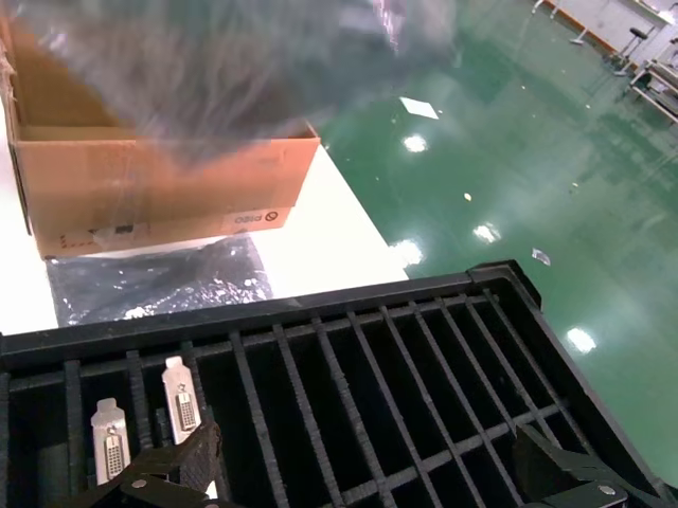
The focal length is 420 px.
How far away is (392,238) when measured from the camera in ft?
5.99

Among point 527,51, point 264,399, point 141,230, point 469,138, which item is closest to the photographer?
point 264,399

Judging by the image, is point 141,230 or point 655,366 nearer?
point 141,230

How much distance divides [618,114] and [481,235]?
12.043ft

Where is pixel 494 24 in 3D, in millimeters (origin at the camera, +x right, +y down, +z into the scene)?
(1805, -2741, 4849)

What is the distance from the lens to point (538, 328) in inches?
19.04

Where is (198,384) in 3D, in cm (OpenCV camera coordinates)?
(-11.1, 10.0, 32.2)

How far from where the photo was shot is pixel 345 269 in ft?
2.02

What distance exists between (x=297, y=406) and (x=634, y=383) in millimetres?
2104

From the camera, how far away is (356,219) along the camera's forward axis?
0.70 metres

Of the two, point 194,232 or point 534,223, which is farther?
point 534,223

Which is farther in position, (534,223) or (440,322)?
(534,223)

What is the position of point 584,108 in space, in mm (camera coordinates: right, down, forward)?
(2477, -1514, 4188)

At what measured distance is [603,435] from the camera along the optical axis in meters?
0.43

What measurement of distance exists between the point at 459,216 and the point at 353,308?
183.3cm

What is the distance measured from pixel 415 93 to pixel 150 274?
277.4cm

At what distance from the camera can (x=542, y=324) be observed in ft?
1.59

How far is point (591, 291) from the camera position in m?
2.20

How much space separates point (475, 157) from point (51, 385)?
2.66m

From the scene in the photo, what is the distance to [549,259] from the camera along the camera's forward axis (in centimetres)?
222.6

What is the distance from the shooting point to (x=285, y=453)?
363 mm

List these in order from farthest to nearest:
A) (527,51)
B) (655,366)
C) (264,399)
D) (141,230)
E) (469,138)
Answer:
1. (527,51)
2. (469,138)
3. (655,366)
4. (141,230)
5. (264,399)

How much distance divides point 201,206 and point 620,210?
3325mm
